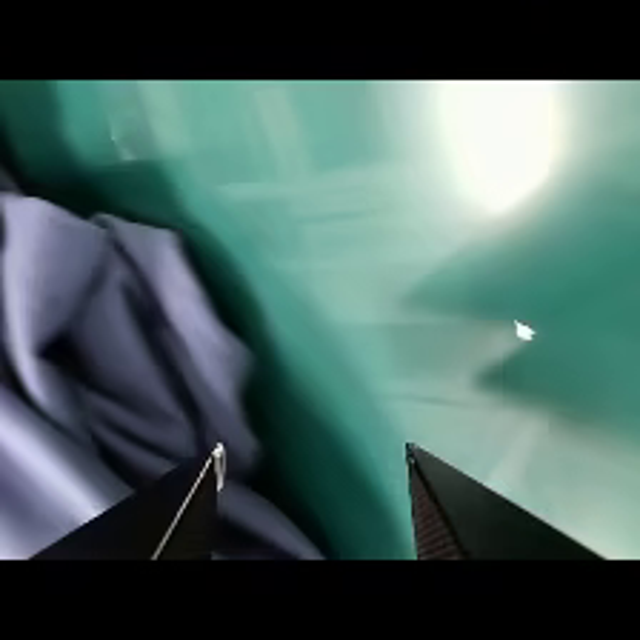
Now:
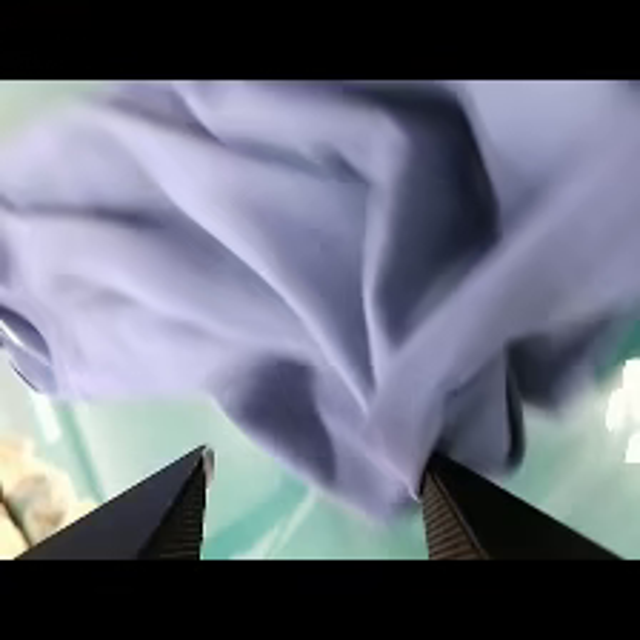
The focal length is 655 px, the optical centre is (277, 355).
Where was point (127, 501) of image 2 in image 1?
on the gripper
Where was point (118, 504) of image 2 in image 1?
on the gripper
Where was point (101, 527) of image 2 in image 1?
on the gripper
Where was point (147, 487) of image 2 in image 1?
on the gripper
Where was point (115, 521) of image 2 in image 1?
on the gripper
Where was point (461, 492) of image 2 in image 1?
on the gripper
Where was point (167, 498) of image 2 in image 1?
on the gripper
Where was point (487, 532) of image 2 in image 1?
on the gripper
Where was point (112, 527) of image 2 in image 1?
on the gripper
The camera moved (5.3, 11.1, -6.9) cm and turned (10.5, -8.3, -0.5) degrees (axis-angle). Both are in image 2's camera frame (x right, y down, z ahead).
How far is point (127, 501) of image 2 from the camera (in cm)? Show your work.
Match in image 1: it moves with the camera, so can't triangulate
Depth ≈ 15.5 cm
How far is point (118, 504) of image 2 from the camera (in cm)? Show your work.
Match in image 1: it moves with the camera, so can't triangulate
Depth ≈ 15.3 cm
